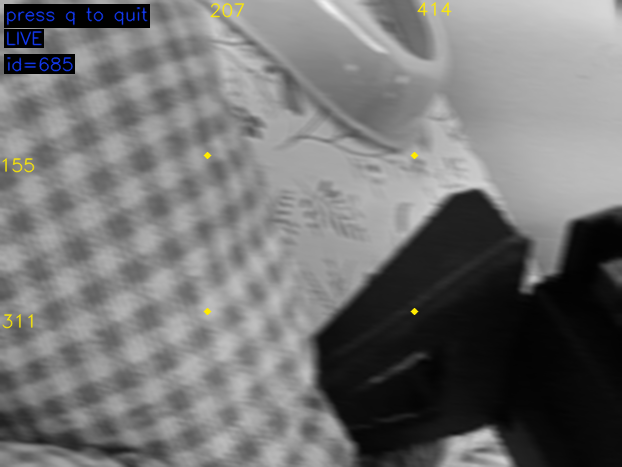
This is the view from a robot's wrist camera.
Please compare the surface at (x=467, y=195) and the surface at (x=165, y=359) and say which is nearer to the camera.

The surface at (x=165, y=359)

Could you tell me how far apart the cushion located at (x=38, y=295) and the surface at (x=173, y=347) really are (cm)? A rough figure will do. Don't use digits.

Two centimetres

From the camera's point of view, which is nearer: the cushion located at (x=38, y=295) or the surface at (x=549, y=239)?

The cushion located at (x=38, y=295)

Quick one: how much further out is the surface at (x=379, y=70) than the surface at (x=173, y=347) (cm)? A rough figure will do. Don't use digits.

Twenty-seven centimetres

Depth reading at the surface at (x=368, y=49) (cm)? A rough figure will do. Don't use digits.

Thirty-five centimetres

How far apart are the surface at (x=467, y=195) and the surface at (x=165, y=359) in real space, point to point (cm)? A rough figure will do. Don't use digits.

Seven centimetres

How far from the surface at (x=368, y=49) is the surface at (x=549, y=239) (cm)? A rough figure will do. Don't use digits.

Thirty-two centimetres

